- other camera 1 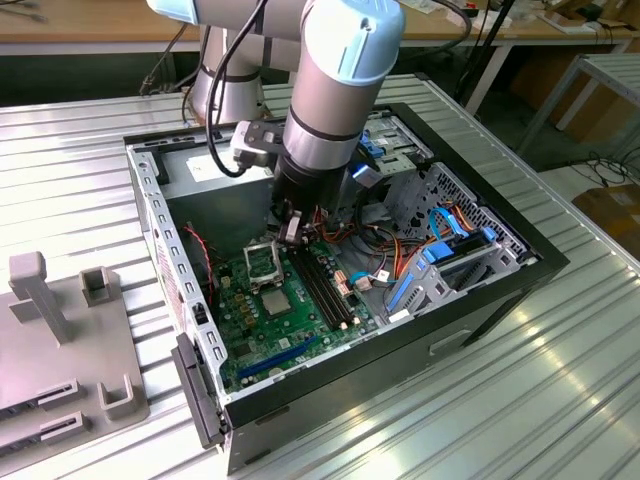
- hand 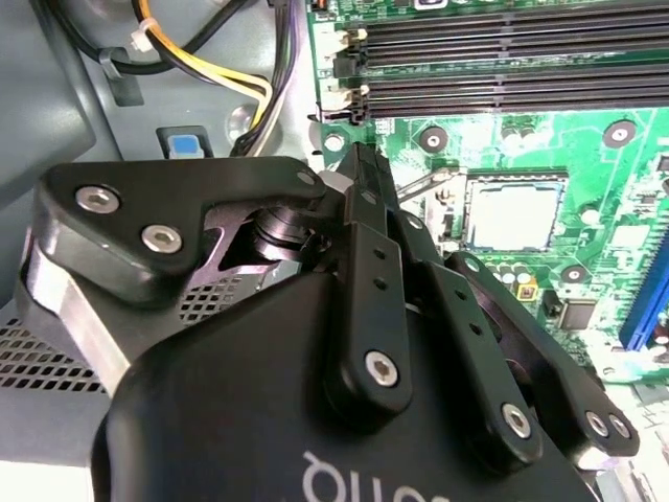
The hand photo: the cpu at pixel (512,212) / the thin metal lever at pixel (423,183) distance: 4.3 centimetres.
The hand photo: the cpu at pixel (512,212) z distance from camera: 18.9 centimetres.
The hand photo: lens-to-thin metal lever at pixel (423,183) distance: 19.2 centimetres.
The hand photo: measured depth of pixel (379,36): 15.3 centimetres.
